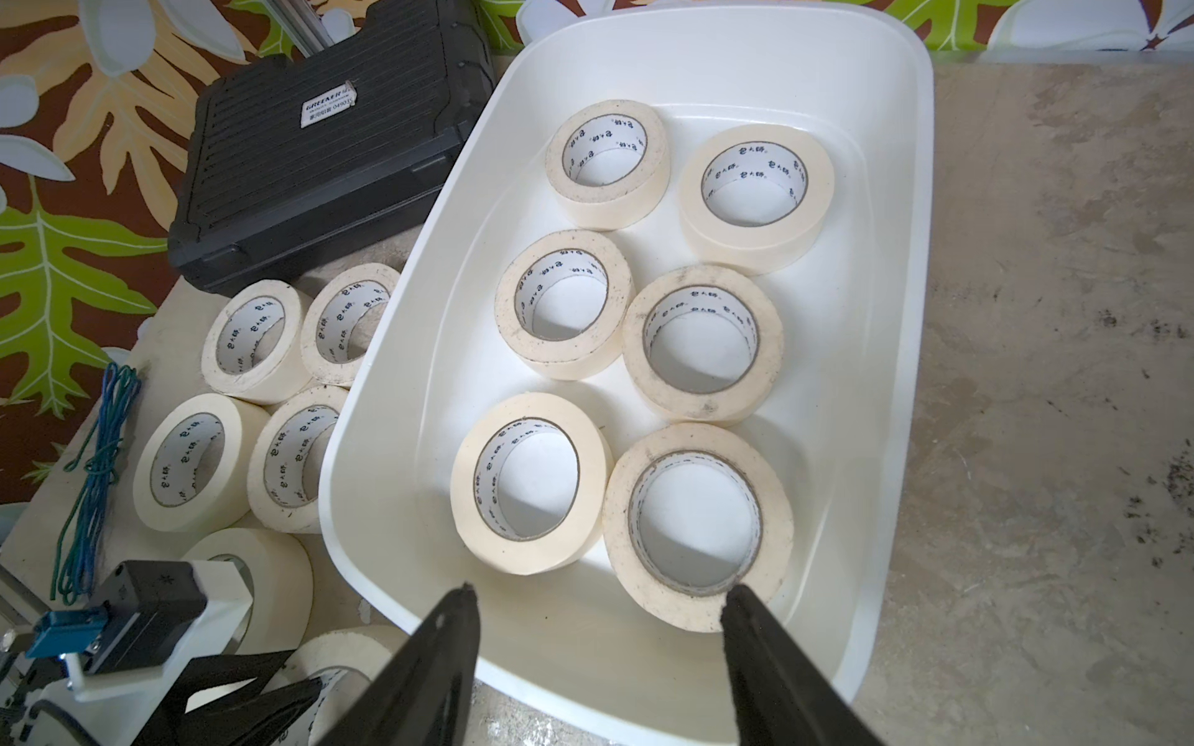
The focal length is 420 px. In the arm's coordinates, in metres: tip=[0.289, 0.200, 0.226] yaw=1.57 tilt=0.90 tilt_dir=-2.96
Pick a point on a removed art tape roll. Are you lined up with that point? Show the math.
Removed art tape roll: at (686, 604)
Spot straight below the gripper: (662, 586)
Offset right in the picture ≈ 0.013 m
Offset up in the picture ≈ -0.009 m
Picture right, in the arm's axes = (cos(yaw), sin(yaw)) = (cos(1.57), sin(1.57)) = (0.001, 1.000)
Picture up, in the arm's axes = (-sin(yaw), cos(yaw)) = (-1.000, 0.001)
Move = offset right * picture right + offset up * picture up = 0.013 * (0.001, 1.000) + (-0.009) * (-1.000, 0.001) = (0.009, 0.013) m
New position = tip + move = (0.289, 0.200) + (0.009, 0.013) = (0.298, 0.213) m
Distance to move = sqrt(0.009^2 + 0.013^2) = 0.016 m
Lined up (within 0.02 m)? 0.016 < 0.02, so yes
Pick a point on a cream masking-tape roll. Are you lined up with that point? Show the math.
Cream masking-tape roll: at (756, 182)
Spot straight below the gripper: (662, 586)
Offset right in the picture ≈ 0.099 m
Offset up in the picture ≈ 0.306 m
Picture right, in the arm's axes = (cos(yaw), sin(yaw)) = (cos(1.57), sin(1.57)) = (0.001, 1.000)
Picture up, in the arm's axes = (-sin(yaw), cos(yaw)) = (-1.000, 0.001)
Move = offset right * picture right + offset up * picture up = 0.099 * (0.001, 1.000) + 0.306 * (-1.000, 0.001) = (-0.306, 0.099) m
New position = tip + move = (0.289, 0.200) + (-0.306, 0.099) = (-0.017, 0.299) m
Distance to move = sqrt((-0.306)^2 + 0.099^2) = 0.322 m
Lined up (within 0.02 m)? 0.322 >= 0.02, so no
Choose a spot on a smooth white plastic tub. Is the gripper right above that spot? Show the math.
Smooth white plastic tub: at (823, 68)
Spot straight below the gripper: (662, 586)
Offset right in the picture ≈ 0.150 m
Offset up in the picture ≈ 0.350 m
Picture right, in the arm's axes = (cos(yaw), sin(yaw)) = (cos(1.57), sin(1.57)) = (0.001, 1.000)
Picture up, in the arm's axes = (-sin(yaw), cos(yaw)) = (-1.000, 0.001)
Move = offset right * picture right + offset up * picture up = 0.150 * (0.001, 1.000) + 0.350 * (-1.000, 0.001) = (-0.350, 0.150) m
New position = tip + move = (0.289, 0.200) + (-0.350, 0.150) = (-0.061, 0.350) m
Distance to move = sqrt((-0.350)^2 + 0.150^2) = 0.381 m
Lined up (within 0.02 m)? 0.381 >= 0.02, so no
